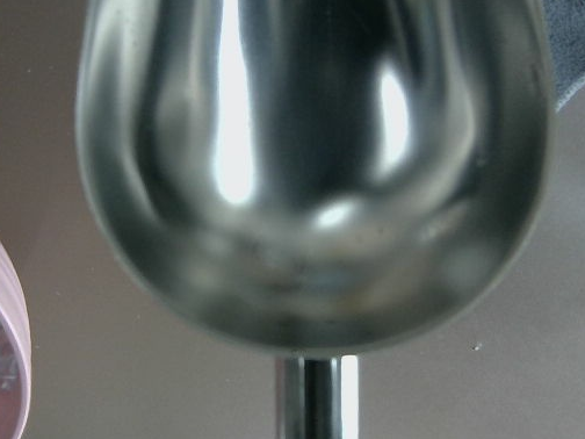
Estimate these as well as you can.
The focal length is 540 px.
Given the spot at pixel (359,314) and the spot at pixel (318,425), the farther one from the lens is the spot at pixel (359,314).
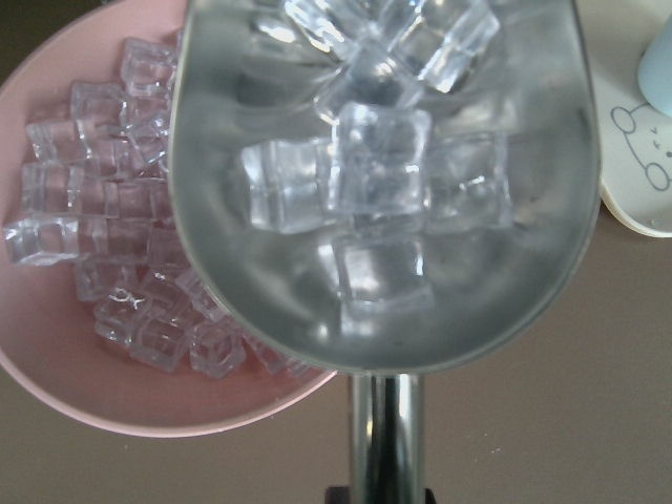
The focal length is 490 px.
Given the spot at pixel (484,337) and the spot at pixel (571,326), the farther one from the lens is the spot at pixel (571,326).
